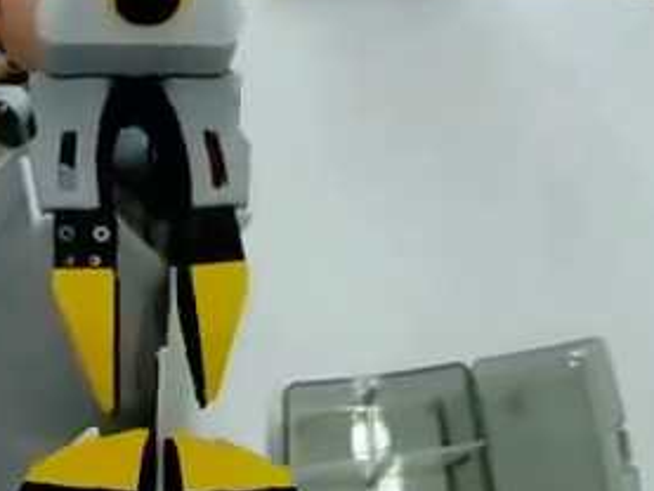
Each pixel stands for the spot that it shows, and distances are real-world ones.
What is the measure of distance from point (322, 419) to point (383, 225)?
6.76 inches

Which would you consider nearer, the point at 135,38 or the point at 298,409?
the point at 135,38

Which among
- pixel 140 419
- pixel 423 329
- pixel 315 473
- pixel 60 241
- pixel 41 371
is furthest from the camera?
pixel 423 329

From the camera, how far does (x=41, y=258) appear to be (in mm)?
271

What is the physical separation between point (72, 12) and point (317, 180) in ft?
1.057

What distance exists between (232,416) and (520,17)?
26.60 inches

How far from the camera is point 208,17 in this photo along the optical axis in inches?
6.22

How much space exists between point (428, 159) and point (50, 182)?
38.0cm

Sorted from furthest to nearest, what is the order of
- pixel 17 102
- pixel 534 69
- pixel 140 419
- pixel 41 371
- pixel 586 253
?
pixel 17 102 → pixel 534 69 → pixel 586 253 → pixel 140 419 → pixel 41 371

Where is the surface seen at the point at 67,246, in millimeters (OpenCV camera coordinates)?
(-84, 1, 148)

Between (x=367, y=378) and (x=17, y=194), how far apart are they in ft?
0.785

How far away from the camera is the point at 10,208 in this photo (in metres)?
0.251

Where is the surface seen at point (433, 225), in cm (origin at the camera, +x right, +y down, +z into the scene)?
(9.2, -1.6, 42.4)

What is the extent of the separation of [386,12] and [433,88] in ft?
0.617

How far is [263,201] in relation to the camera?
435mm

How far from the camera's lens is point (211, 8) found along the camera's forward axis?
0.155m

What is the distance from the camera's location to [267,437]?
310mm

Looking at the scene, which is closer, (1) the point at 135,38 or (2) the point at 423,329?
(1) the point at 135,38

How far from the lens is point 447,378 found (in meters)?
0.297

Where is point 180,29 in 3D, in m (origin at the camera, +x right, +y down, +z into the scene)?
(-0.048, -0.076, 0.158)

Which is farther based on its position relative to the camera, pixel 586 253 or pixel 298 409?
pixel 586 253

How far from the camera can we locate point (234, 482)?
87 millimetres

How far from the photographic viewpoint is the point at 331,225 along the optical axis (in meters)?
0.420
